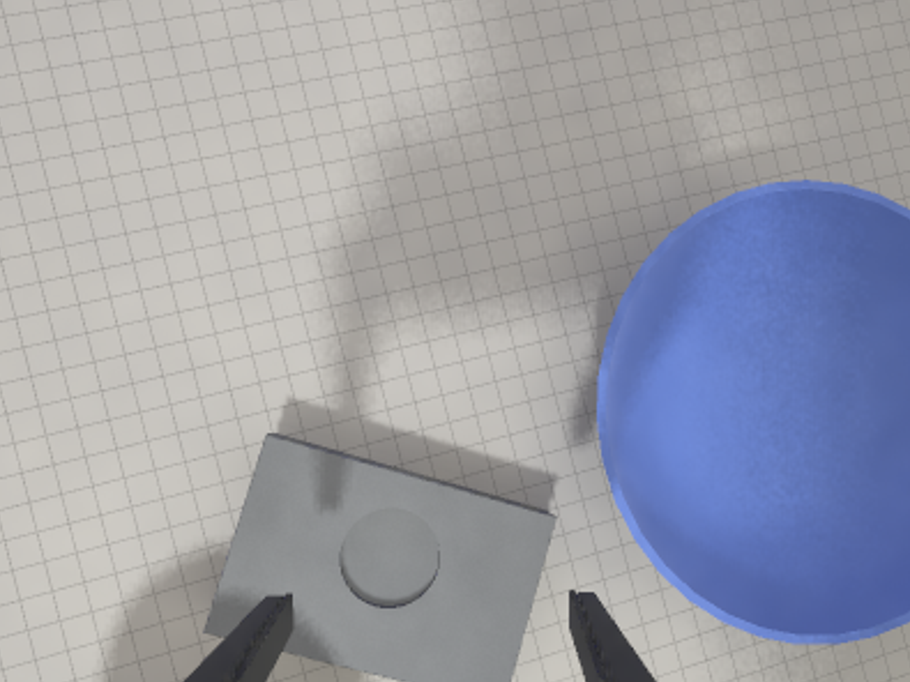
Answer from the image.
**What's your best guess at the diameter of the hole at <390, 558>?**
0.03 meters

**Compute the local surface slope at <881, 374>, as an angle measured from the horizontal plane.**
33°

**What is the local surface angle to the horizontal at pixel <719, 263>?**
42°

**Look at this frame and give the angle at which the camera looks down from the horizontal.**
80°

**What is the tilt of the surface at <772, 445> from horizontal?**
0°

